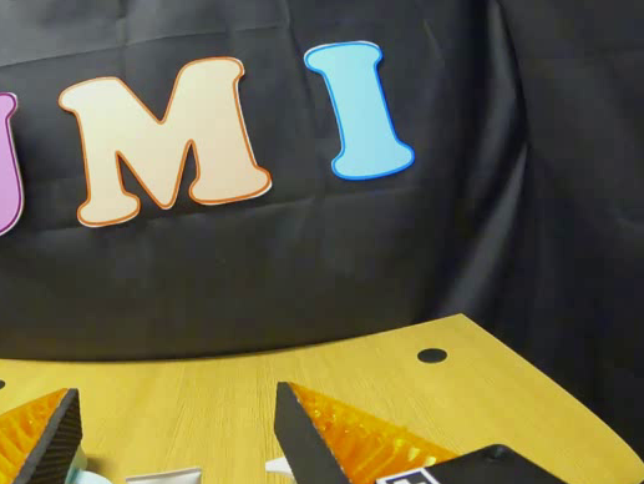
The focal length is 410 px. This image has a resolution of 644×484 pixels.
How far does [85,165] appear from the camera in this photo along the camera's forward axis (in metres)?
0.656

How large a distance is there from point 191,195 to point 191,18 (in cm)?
44.2

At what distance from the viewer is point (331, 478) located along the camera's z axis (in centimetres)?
9.3

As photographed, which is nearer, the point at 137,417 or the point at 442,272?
the point at 137,417

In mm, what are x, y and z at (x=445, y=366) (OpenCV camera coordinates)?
(250, 256, 701)

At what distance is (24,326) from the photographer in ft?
2.219

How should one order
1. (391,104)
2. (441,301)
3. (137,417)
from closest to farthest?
1. (137,417)
2. (391,104)
3. (441,301)

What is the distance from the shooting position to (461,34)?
832 mm

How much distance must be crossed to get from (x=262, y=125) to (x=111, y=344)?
1.999 feet

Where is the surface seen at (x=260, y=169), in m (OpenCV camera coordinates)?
(-0.113, -0.158, 0.749)

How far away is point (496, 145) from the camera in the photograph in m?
0.875

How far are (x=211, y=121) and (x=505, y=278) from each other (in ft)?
2.646

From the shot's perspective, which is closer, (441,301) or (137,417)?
(137,417)

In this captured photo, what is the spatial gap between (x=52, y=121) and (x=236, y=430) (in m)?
0.740

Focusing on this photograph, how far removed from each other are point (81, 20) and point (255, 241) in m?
0.666

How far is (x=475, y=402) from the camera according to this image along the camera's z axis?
0.577 metres

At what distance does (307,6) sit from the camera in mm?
751

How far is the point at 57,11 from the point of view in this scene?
598 mm

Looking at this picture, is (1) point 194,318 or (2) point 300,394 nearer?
(2) point 300,394

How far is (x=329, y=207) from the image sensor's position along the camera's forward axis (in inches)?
31.03

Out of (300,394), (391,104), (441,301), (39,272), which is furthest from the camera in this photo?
(441,301)

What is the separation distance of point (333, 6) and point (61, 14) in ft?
2.020

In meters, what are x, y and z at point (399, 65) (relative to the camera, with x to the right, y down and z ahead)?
(0.201, -0.422, 0.800)
